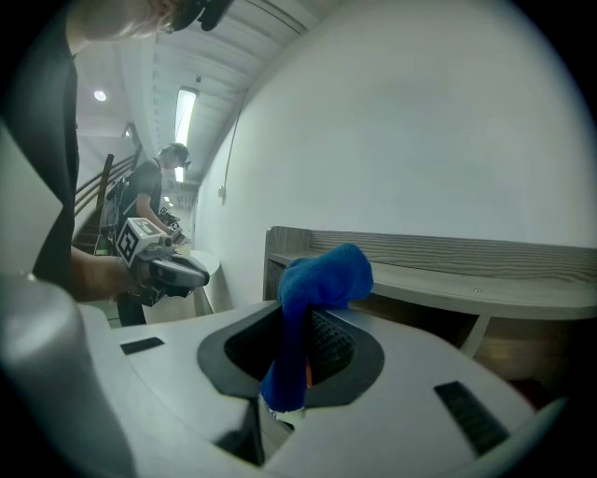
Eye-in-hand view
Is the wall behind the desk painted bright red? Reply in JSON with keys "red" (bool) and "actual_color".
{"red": false, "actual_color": "white"}
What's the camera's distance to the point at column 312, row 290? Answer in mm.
97 mm.
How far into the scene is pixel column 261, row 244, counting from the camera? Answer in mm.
574 mm.
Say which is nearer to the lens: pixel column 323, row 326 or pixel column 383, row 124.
Pixel column 323, row 326.
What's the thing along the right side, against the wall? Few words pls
a grey wood-grain desk or shelf unit
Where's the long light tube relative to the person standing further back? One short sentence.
It's on the ceiling above that person.
